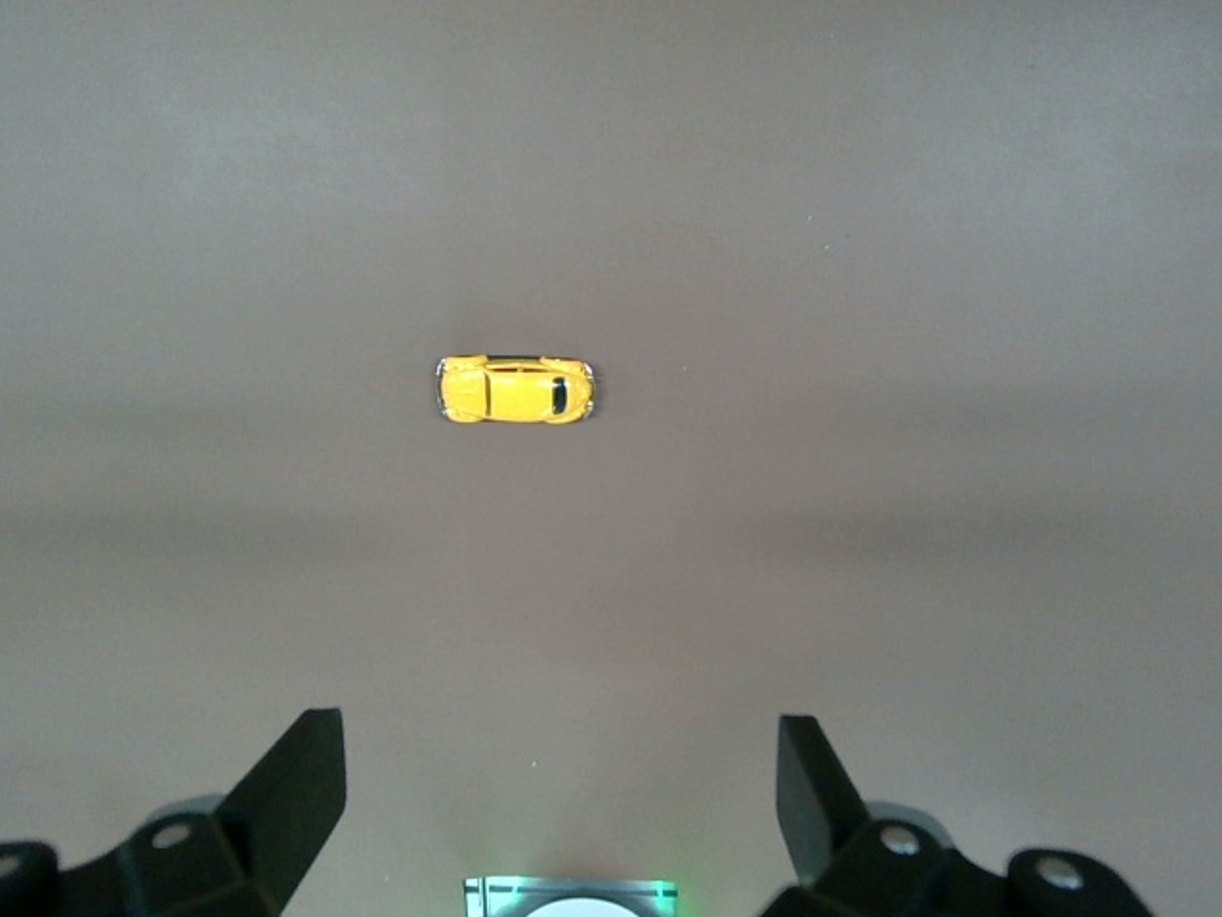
- Can you tell whether the yellow beetle car is broader than 4 inches? True or false?
- False
- how big is the yellow beetle car lengthwise
- Somewhere around 4.3 inches.
- How far back from the lens is the yellow beetle car?
- Looks like 19.8 inches.
